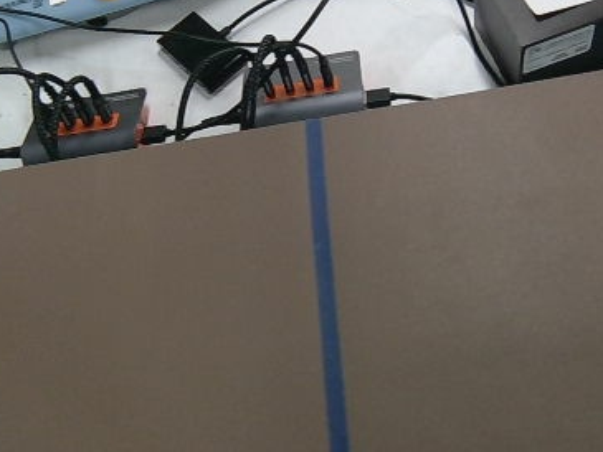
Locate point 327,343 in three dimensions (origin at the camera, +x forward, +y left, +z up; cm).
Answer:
(40.9, -1.4, -6.2)

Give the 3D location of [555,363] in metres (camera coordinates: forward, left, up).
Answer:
(0.381, -0.126, -0.068)

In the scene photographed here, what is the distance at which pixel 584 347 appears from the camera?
381 millimetres

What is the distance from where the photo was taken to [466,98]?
0.448 m

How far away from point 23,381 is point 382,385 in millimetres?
200

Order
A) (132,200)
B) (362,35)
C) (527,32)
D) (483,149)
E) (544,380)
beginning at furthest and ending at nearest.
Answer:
1. (362,35)
2. (527,32)
3. (132,200)
4. (483,149)
5. (544,380)

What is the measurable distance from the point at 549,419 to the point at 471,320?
0.197 feet

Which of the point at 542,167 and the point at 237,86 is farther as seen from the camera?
the point at 237,86

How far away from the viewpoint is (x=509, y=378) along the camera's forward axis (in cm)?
38.3

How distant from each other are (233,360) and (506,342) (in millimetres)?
143

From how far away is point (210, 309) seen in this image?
1.411 ft

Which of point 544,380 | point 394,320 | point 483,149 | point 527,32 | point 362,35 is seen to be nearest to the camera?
point 544,380

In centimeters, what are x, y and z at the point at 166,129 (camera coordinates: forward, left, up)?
(58.2, 10.3, 7.4)

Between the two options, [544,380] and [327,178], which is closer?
[544,380]

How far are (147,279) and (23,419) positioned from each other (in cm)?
9.9

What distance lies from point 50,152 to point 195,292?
172mm

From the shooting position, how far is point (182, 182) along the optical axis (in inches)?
18.31

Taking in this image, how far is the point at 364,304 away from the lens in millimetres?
413

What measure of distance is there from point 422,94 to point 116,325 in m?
0.283

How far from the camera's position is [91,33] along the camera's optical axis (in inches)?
25.95

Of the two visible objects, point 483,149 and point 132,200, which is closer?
point 483,149

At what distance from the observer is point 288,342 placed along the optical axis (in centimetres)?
41.4

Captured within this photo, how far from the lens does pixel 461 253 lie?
413 millimetres
